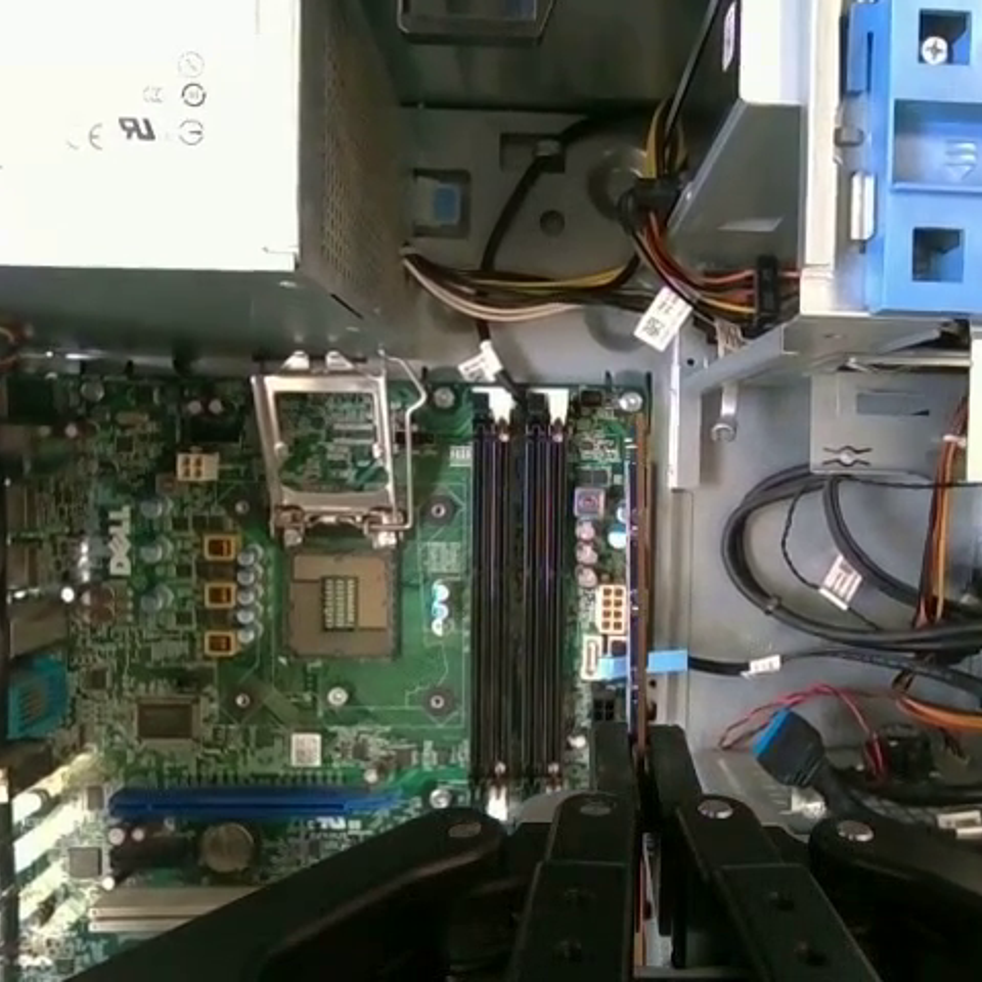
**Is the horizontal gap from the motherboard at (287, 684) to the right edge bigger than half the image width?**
yes

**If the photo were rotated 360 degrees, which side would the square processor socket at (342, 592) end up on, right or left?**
left

